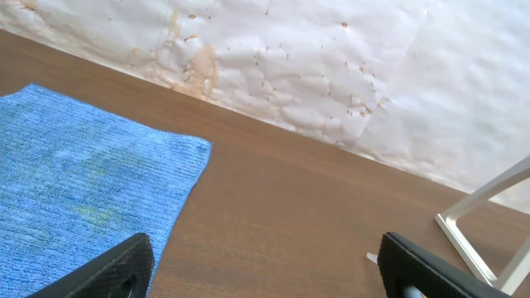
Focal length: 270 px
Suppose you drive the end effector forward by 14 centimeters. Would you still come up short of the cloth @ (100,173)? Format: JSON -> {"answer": true}
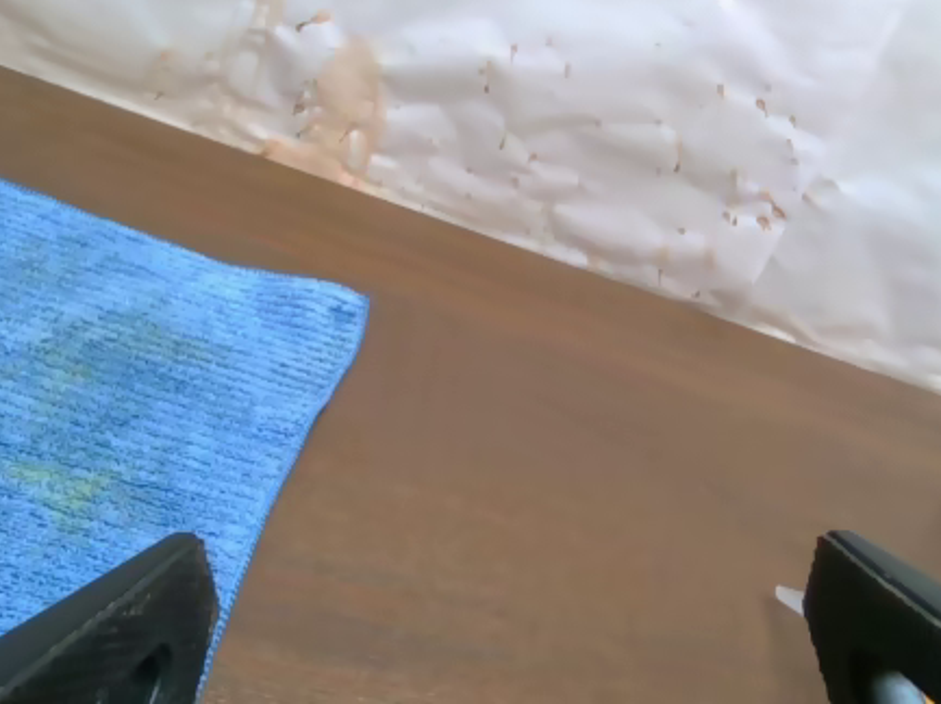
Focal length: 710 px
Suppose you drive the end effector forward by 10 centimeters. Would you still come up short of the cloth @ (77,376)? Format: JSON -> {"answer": true}
